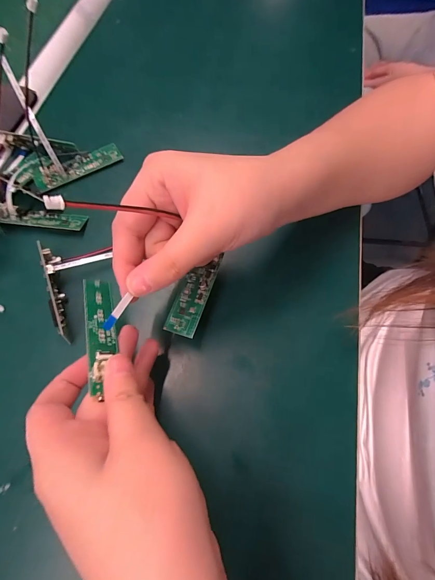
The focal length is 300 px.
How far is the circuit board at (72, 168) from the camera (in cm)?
29.2
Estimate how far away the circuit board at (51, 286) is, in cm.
23.2
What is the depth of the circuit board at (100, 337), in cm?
18.4
